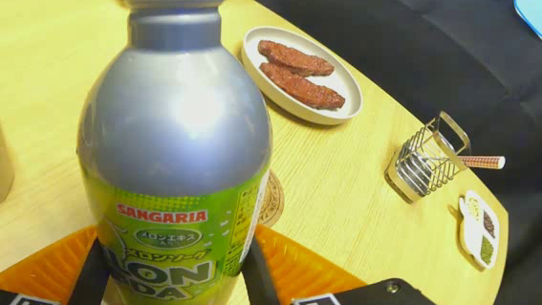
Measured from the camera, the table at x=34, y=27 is 11.7 inches away.
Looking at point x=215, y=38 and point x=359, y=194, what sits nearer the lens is point x=215, y=38.
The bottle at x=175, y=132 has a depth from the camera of 2.9 inches.
